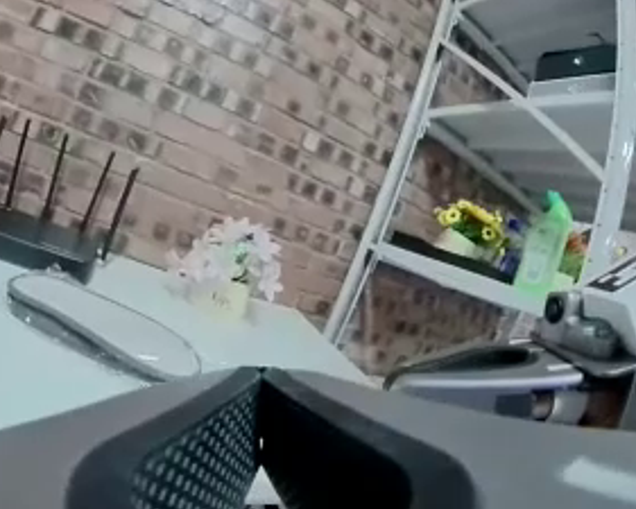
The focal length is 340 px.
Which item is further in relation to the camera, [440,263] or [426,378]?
[440,263]

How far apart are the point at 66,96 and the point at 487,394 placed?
86.0cm

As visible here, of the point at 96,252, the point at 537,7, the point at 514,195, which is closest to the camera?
the point at 96,252

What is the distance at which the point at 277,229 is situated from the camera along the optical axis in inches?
35.45

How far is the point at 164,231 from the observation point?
76.0 centimetres

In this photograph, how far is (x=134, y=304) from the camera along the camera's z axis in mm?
531

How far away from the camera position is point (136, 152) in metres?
0.682

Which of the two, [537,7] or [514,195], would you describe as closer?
[537,7]

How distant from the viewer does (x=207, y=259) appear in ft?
2.012

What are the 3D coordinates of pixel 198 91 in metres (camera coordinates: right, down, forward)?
(-0.278, -0.385, 0.711)

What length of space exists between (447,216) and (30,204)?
3.357 ft

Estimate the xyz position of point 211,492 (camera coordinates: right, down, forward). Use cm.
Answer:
(-2.7, 6.8, 8.5)

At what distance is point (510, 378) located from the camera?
176 mm

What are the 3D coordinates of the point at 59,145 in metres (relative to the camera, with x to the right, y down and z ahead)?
(-0.567, -0.227, 0.593)

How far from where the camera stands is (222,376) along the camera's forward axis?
11.0 cm

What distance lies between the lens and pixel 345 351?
1.121m

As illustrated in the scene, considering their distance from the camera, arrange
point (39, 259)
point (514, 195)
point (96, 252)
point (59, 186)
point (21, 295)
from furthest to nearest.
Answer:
point (514, 195), point (59, 186), point (96, 252), point (39, 259), point (21, 295)

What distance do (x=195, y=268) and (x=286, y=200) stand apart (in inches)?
14.15

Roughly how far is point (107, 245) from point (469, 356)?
2.051 ft

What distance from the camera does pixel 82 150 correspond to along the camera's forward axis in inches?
24.44

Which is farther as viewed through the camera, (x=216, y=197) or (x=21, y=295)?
(x=216, y=197)

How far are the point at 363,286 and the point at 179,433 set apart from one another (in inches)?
37.16

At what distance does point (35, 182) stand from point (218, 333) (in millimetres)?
534
